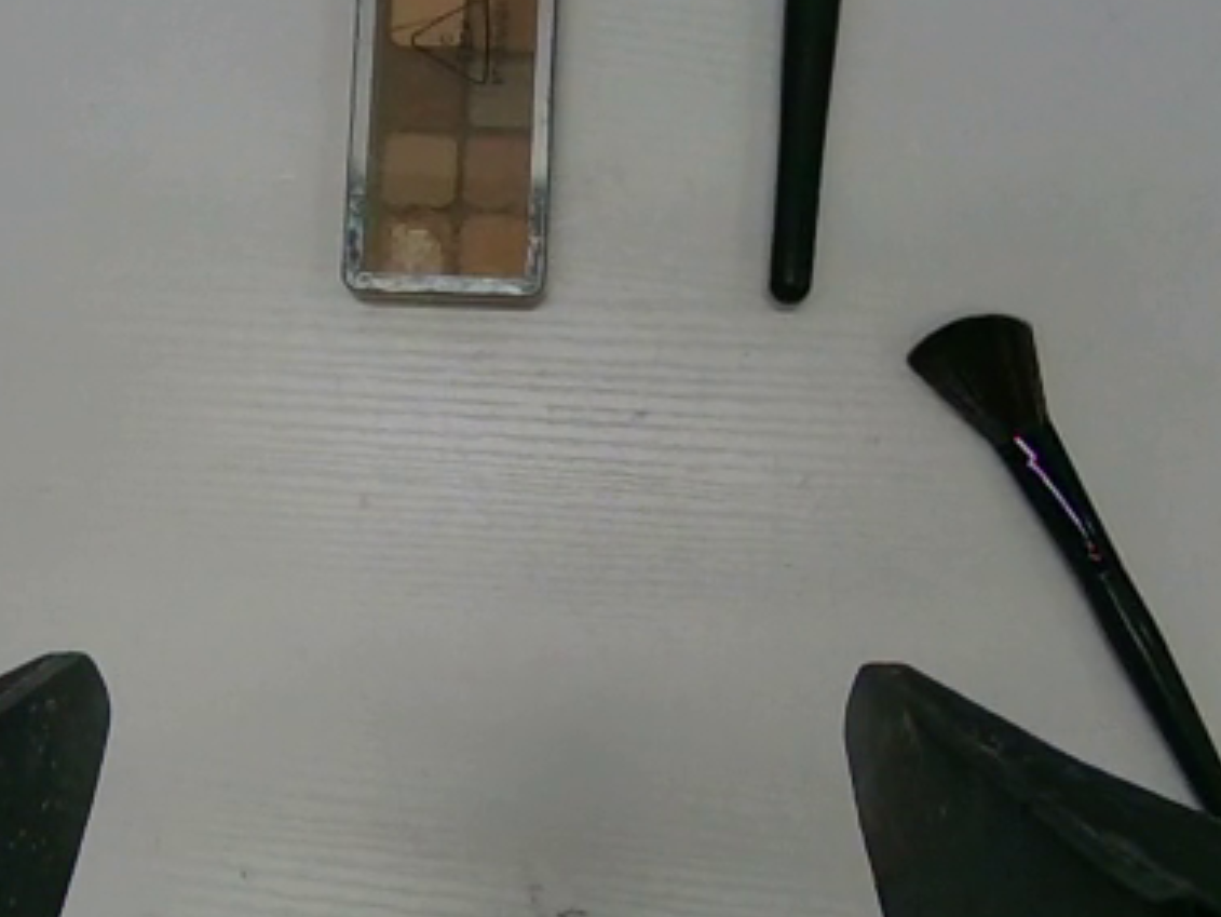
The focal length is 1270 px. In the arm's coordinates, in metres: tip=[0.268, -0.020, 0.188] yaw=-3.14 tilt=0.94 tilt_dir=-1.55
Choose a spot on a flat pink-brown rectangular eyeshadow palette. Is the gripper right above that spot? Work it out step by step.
Flat pink-brown rectangular eyeshadow palette: at (451, 53)
Where the gripper would land: (515, 648)
Gap right in the image ≈ -0.017 m
Gap up in the image ≈ 0.151 m
Image right, in the arm's axes = (cos(yaw), sin(yaw)) = (cos(-3.14), sin(-3.14)) = (-1.000, -0.002)
Image up, in the arm's axes = (-sin(yaw), cos(yaw)) = (0.002, -1.000)
Move = gap right · image right + gap up · image up = -0.017 · (-1.000, -0.002) + 0.151 · (0.002, -1.000) = (0.017, -0.151) m
Goal = tip + move = (0.268, -0.020) + (0.017, -0.151) = (0.285, -0.171) m
Distance to move = √(0.017² + (-0.151)²) = 0.152 m
Lined up (within 0.02 m)? 0.152 ≥ 0.02, so no
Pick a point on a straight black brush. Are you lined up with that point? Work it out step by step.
Straight black brush: at (804, 37)
Where the gripper would land: (515, 648)
Gap right in the image ≈ 0.072 m
Gap up in the image ≈ 0.153 m
Image right, in the arm's axes = (cos(yaw), sin(yaw)) = (cos(-3.14), sin(-3.14)) = (-1.000, -0.002)
Image up, in the arm's axes = (-sin(yaw), cos(yaw)) = (0.002, -1.000)
Move = gap right · image right + gap up · image up = 0.072 · (-1.000, -0.002) + 0.153 · (0.002, -1.000) = (-0.072, -0.153) m
Goal = tip + move = (0.268, -0.020) + (-0.072, -0.153) = (0.196, -0.173) m
Distance to move = √((-0.072)² + (-0.153)²) = 0.169 m
Lined up (within 0.02 m)? 0.169 ≥ 0.02, so no
